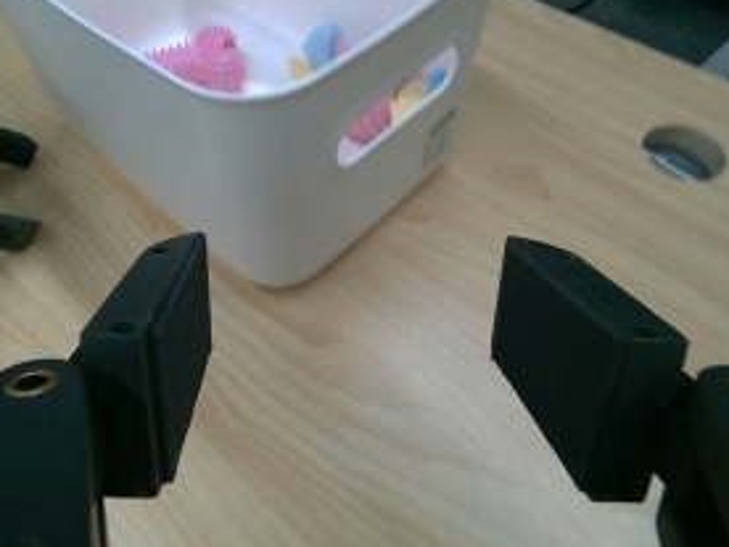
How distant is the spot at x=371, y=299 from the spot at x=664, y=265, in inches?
It's about 6.6 in.
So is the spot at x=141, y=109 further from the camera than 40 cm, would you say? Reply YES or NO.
NO
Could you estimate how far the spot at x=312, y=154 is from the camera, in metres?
I'd estimate 0.228 m.
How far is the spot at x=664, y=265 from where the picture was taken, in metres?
The camera is 0.340 m from the spot at x=664, y=265.
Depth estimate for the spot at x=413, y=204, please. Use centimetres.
That's 35.7 cm.
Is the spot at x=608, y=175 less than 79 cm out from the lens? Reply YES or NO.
YES
